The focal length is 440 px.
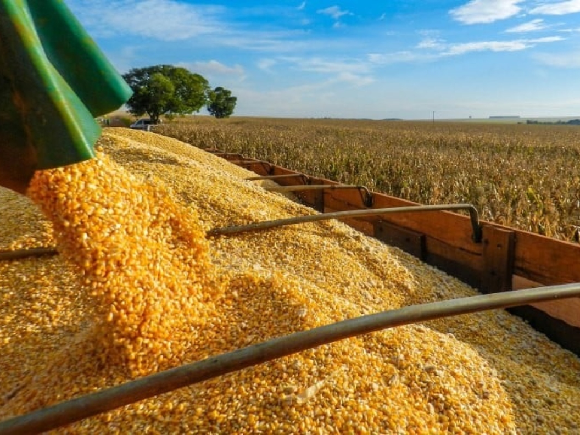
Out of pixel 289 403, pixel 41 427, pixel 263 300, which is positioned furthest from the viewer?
pixel 263 300

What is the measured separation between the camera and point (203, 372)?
0.84 meters

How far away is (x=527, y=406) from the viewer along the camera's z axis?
1640 millimetres

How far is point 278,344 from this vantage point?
2.96 feet

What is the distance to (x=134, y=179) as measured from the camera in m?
1.75

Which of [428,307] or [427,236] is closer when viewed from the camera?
[428,307]

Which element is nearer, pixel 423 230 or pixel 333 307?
pixel 333 307

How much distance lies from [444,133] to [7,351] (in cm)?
2483

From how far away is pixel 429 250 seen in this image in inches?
124

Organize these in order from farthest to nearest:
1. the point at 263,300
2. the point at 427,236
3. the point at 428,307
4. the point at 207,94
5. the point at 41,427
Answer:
the point at 207,94 > the point at 427,236 > the point at 263,300 > the point at 428,307 > the point at 41,427

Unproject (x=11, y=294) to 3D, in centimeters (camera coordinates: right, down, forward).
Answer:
(-134, 37, 215)

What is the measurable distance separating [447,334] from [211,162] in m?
4.36

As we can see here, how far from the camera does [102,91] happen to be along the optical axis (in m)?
1.11

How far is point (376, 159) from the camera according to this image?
7.59 m

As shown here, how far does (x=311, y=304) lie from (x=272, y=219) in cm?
141

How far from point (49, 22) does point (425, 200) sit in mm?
4234

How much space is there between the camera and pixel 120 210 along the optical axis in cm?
152

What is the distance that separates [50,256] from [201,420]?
1.60 m

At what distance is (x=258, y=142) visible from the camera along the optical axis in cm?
1100

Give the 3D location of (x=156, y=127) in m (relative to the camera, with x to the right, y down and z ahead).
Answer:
(-6.61, -4.46, 21.98)

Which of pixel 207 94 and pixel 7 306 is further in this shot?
pixel 207 94

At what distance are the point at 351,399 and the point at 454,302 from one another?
0.52 m

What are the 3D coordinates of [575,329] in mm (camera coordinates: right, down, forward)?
(1382, 543, 2115)
